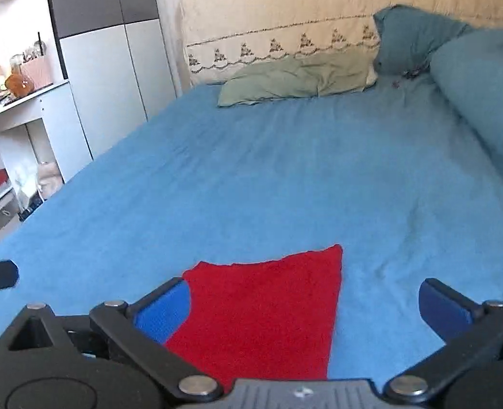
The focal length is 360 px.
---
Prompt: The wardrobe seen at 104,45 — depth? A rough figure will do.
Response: About 1.6 metres from the camera.

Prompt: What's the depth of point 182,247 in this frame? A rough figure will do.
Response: 0.6 metres, roughly.

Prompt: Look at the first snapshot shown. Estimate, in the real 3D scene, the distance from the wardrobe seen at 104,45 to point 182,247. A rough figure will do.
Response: The distance is about 1.5 metres.

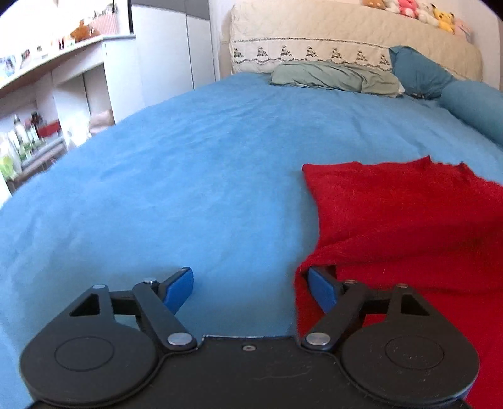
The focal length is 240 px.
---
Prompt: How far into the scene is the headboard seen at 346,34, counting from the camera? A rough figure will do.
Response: That's 1.0 metres.

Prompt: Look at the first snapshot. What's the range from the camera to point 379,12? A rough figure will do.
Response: Somewhere near 1.4 metres.

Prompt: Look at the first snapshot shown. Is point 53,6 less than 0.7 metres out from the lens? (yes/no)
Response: no

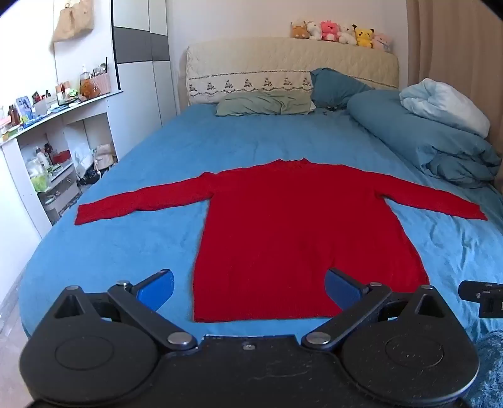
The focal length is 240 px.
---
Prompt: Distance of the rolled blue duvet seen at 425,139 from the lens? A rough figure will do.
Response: Depth: 0.7 metres.

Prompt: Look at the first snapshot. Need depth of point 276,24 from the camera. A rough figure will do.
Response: 1.6 metres.

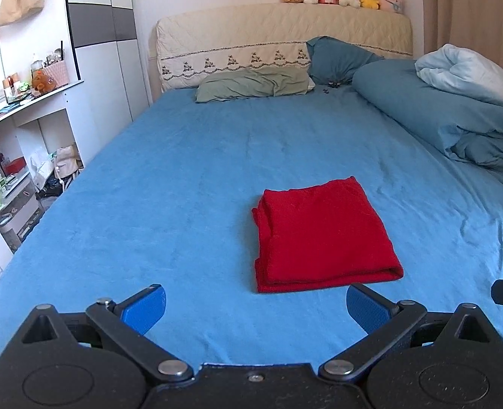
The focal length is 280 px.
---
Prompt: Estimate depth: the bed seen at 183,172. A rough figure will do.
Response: That's 0.7 metres.

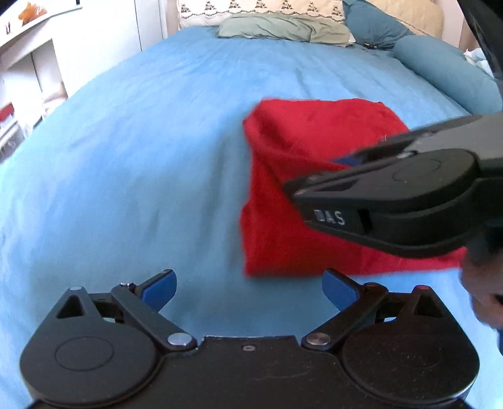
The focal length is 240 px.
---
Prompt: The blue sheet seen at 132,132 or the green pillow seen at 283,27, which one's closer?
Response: The blue sheet is closest.

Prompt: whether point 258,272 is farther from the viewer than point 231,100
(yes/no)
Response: no

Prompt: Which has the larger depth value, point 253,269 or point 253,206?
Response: Point 253,206, it's more distant.

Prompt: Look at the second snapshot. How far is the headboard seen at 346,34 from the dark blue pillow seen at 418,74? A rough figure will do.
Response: The distance is about 0.5 metres.

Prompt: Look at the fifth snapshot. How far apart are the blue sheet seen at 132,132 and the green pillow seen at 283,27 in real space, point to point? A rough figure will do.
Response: Somewhere around 1.0 metres.

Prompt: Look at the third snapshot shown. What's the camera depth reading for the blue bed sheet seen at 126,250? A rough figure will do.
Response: 0.4 metres or so.

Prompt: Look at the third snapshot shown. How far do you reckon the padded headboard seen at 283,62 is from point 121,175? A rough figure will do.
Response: They're about 1.5 metres apart.

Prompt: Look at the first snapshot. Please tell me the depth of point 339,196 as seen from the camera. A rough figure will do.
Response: About 0.6 metres from the camera.

